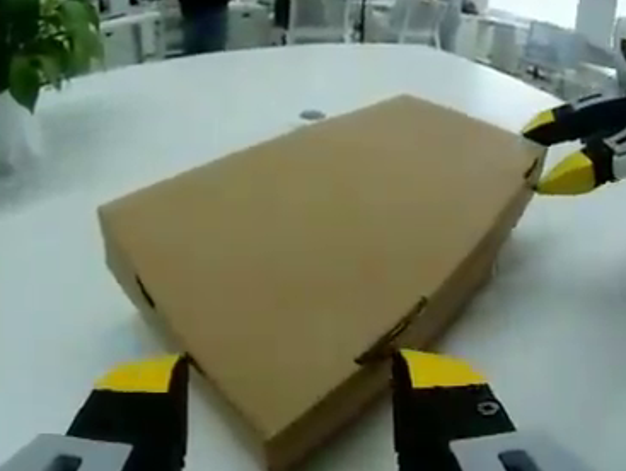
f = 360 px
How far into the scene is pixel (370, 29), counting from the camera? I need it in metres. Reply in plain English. I'd say 3.170 m.
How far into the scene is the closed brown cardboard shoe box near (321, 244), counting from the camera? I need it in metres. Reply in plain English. I'd say 0.154 m.
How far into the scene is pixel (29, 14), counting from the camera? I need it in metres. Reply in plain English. I'd say 0.292 m.
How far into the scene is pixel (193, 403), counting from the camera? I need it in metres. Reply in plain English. I'd say 0.184 m.
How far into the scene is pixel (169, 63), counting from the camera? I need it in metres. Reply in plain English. I'd say 0.826 m.
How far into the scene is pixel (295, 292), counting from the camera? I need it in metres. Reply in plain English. I'd say 0.133 m.
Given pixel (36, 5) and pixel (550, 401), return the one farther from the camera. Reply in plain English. Pixel (36, 5) is the more distant one.
